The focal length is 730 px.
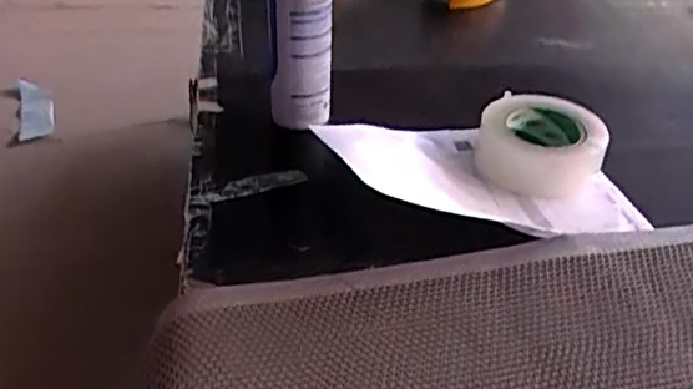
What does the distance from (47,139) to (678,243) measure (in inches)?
77.19

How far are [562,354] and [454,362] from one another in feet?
0.279

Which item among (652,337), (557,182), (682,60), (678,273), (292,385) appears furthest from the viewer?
(682,60)

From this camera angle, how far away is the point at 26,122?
212.9cm

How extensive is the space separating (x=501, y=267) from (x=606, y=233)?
0.116 m

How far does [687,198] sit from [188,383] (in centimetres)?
53.4

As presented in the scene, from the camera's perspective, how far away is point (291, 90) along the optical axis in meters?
0.773

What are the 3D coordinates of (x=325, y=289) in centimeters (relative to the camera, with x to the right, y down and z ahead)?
(-1.7, 7.7, 58.9)

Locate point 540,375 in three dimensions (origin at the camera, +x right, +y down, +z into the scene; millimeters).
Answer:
(143, 134, 539)

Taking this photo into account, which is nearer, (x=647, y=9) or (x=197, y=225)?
(x=197, y=225)

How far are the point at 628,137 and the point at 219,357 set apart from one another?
517mm

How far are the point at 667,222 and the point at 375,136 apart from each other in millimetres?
298

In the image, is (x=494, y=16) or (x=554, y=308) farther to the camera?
(x=494, y=16)

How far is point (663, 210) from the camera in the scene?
73.0 centimetres

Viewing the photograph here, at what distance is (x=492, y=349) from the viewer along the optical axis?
21.83 inches

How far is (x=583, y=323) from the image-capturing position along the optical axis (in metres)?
0.582

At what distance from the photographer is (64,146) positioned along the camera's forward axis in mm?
2282

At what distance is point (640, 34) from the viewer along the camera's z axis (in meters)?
1.058

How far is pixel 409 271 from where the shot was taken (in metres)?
0.618

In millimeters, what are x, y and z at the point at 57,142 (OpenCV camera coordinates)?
(-889, -159, 2238)

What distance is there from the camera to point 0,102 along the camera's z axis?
222.6cm

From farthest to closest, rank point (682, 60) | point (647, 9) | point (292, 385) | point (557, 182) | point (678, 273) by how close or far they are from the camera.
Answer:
point (647, 9)
point (682, 60)
point (557, 182)
point (678, 273)
point (292, 385)

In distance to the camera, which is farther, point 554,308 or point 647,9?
point 647,9
